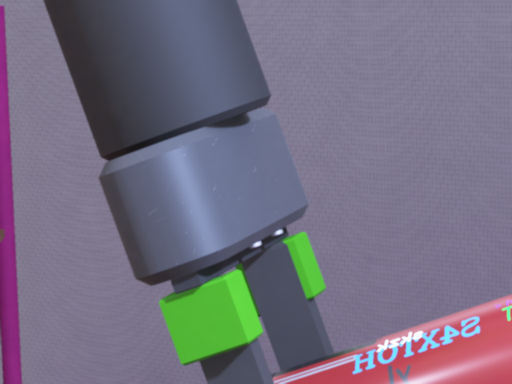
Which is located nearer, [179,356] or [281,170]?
[179,356]

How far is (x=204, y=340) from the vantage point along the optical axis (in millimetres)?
863

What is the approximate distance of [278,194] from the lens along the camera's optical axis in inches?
36.86

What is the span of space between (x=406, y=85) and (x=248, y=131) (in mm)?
3746

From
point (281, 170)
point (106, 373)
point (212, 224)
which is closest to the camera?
point (212, 224)

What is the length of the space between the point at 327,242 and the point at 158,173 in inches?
157.89

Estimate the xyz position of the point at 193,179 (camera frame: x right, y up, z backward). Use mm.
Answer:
(-23, 5, -852)

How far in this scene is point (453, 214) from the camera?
460.4 centimetres

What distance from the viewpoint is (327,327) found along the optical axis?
488.0 centimetres

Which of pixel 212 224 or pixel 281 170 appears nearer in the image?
pixel 212 224

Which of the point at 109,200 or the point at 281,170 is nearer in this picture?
the point at 109,200

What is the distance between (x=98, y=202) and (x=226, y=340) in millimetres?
4503

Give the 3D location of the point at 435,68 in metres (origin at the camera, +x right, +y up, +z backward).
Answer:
(0.358, 0.247, -4.596)

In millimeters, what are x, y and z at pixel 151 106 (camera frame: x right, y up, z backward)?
(-40, 33, -886)

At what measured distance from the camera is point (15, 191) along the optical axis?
555.8 centimetres

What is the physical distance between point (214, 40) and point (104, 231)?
14.667 feet

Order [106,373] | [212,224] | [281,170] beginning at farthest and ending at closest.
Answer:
[106,373] > [281,170] > [212,224]

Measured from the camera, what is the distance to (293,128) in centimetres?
488.8

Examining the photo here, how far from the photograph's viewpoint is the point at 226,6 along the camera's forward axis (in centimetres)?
90.2

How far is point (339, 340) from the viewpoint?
485.9 cm

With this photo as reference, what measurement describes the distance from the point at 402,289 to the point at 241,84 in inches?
151.38

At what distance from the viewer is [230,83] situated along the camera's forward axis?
89.2cm

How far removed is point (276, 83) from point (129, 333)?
30.41 inches
